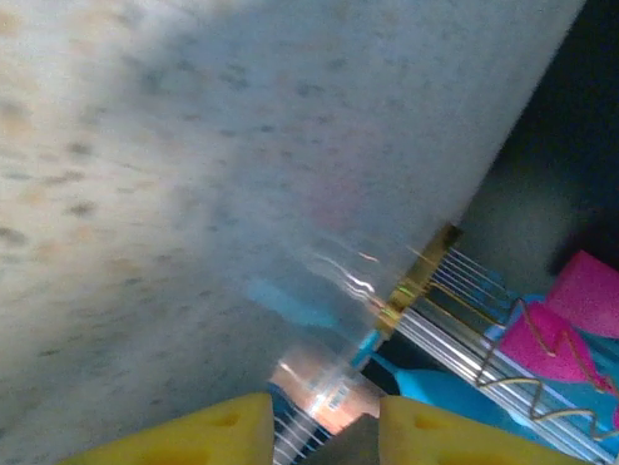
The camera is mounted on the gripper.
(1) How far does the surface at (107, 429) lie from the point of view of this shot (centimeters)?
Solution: Approx. 11.6 cm
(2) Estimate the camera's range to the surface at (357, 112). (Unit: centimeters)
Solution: Approx. 12.8 cm
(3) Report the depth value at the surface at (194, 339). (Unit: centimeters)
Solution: Approx. 12.7 cm
